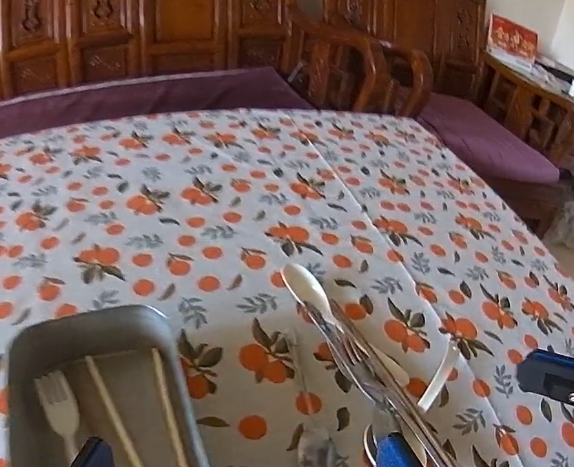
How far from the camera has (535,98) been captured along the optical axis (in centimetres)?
130.5

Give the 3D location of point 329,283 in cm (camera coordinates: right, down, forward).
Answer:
(4.2, 5.0, 42.3)

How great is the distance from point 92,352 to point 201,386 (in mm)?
93

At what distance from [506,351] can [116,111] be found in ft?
3.19

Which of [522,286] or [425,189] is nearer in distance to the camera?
[522,286]

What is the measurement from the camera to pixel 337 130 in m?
0.74

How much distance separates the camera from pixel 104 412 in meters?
0.27

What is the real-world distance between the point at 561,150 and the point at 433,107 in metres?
0.48

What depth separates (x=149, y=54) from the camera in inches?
46.99

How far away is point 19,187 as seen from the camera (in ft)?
1.61

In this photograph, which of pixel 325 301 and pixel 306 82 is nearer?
pixel 325 301

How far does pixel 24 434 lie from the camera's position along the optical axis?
8.81 inches

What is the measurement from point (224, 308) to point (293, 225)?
15.2 centimetres

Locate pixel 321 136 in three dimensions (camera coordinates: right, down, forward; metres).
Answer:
(0.059, -0.166, 0.708)

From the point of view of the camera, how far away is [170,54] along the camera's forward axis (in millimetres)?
1216

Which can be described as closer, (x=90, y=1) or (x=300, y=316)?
(x=300, y=316)

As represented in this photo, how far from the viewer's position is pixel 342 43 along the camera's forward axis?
3.170ft
